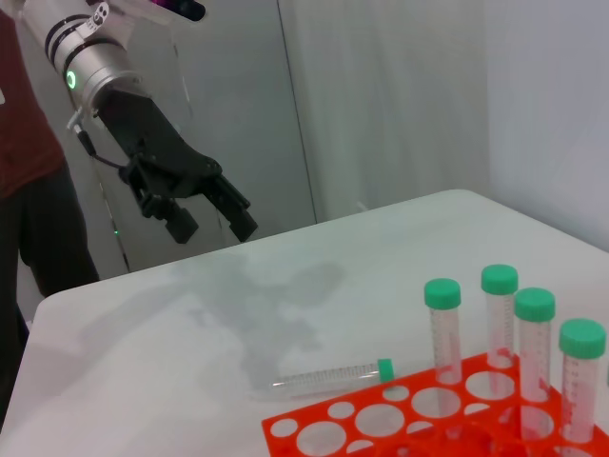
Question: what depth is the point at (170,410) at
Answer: approx. 53.7 cm

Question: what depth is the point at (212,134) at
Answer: approx. 156.6 cm

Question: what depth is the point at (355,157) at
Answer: approx. 133.7 cm

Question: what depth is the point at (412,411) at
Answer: approx. 42.1 cm

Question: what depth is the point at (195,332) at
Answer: approx. 65.7 cm

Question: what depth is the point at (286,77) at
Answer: approx. 155.9 cm

